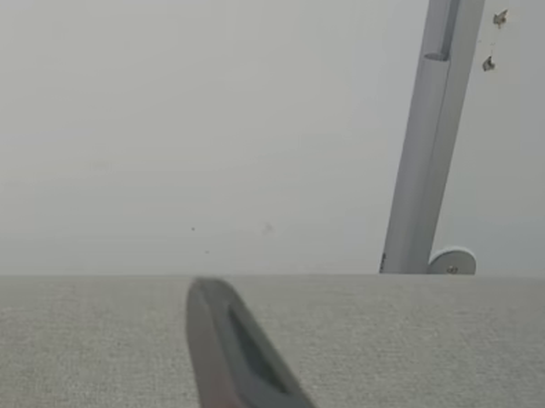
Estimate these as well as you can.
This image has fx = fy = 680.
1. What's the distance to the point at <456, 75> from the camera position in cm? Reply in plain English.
68.5 cm or so.
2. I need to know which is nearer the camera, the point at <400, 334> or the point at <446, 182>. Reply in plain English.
Pretty sure it's the point at <400, 334>.
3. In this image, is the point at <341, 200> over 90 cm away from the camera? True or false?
false
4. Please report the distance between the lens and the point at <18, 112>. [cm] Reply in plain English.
Depth: 52.7 cm.
